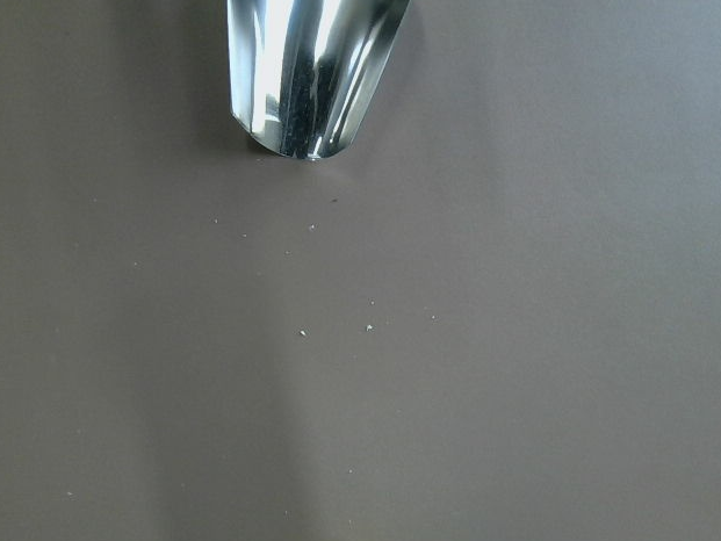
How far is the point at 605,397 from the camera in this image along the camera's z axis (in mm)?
322

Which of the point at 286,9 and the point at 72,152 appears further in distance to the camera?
the point at 72,152

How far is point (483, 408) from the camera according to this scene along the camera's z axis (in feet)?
1.060

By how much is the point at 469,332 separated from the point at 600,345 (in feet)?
0.258

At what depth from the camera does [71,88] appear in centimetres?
31.3

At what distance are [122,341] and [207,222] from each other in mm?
88

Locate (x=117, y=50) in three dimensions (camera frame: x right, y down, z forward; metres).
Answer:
(-0.142, -0.129, 0.312)

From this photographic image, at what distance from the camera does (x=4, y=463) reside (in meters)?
0.325

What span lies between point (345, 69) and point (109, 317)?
20.0 cm

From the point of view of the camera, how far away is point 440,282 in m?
0.319

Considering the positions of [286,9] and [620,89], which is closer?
[286,9]

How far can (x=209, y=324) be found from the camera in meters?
0.321

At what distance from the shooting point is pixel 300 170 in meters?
0.316

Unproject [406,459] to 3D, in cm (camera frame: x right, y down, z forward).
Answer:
(2.8, 11.4, 32.5)

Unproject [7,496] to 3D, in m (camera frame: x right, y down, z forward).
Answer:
(-0.216, 0.138, 0.326)

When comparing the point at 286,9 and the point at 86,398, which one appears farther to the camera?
the point at 86,398

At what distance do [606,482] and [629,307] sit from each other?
107mm

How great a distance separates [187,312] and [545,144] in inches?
9.20

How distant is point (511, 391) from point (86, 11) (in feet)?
1.103

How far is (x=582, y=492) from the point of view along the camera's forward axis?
0.325m

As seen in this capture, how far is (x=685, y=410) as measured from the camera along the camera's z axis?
0.322 m
